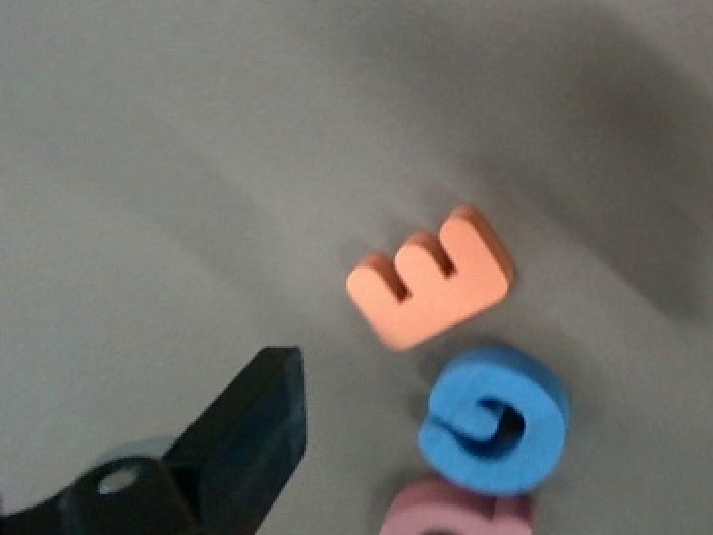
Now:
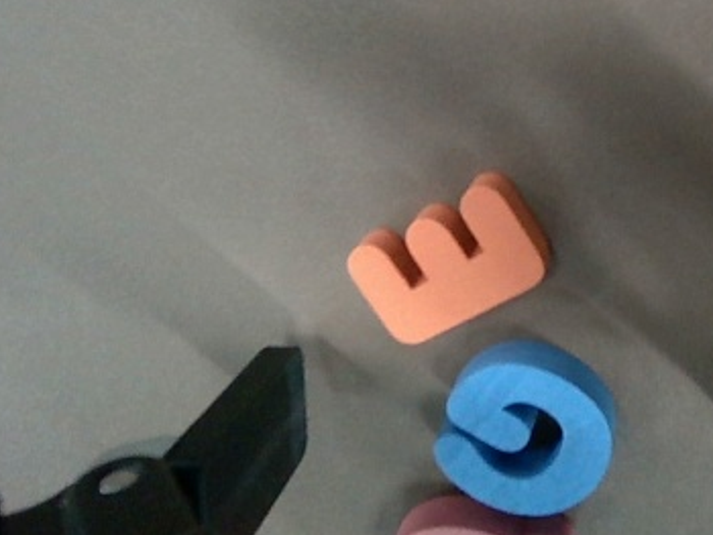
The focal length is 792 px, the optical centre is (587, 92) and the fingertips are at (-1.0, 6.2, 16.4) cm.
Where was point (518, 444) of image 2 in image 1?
[488, 433]
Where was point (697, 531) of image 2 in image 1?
[641, 508]
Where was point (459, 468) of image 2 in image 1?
[438, 454]
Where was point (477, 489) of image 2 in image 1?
[454, 472]
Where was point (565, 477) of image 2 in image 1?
[527, 461]
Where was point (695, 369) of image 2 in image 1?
[642, 364]
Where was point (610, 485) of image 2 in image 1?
[564, 468]
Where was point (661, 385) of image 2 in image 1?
[609, 380]
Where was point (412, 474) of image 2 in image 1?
[399, 460]
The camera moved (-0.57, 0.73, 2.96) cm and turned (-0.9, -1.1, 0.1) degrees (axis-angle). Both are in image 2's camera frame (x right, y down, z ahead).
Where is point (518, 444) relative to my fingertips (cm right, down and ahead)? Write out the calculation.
Match in image 1: (488, 433)
Lens distortion: small
Corrected for the turn = (488, 433) rotated by (0.9, 1.1, -0.1) degrees = (505, 418)
Shift in y = 418 - 444 = -26 px
Pixels from centre = 418 - 92 = 326 px
Depth = (focal length * move down - pixels from centre * move ahead) / shift = (792 * 0.73 - 326 * 2.96) / (-26) = (578.16 - 964.96) / (-26) = -386.8 / (-26) = 14.9 cm
Right of the camera = (x - centre x) * depth / focal length = (518 - 587) * 14.9 / 792 = -1.3 cm
Down from the camera = (y - centre y) * depth / focal length = (444 - 92) * 14.9 / 792 = 6.6 cm
From the fingertips = (right, down, depth) - fingertips = (-1.3, 6.6, 14.9) - (-1.0, 6.2, 16.4) = (-0.3, 0.4, -1.5) cm
Between the fingers? yes
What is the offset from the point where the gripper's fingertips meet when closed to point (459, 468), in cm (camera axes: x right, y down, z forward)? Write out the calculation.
Match in image 1: (438, 454)
Lens distortion: small
Corrected for the turn = (438, 454) rotated by (0.9, 1.1, -0.1) degrees = (455, 438)
Shift in y = 438 - 468 = -30 px
Pixels from centre = 438 - 92 = 346 px
Depth = (focal length * move down - pixels from centre * move ahead) / shift = (792 * 0.73 - 346 * 2.96) / (-30) = (578.16 - 1024.16) / (-30) = -446 / (-30) = 14.9 cm
Right of the camera = (x - centre x) * depth / focal length = (459 - 587) * 14.9 / 792 = -2.4 cm
Down from the camera = (y - centre y) * depth / focal length = (468 - 92) * 14.9 / 792 = 7.1 cm
From the fingertips = (right, down, depth) - fingertips = (-2.4, 7.1, 14.9) - (-1.0, 6.2, 16.4) = (-1.4, 0.9, -1.5) cm
Between the fingers? yes
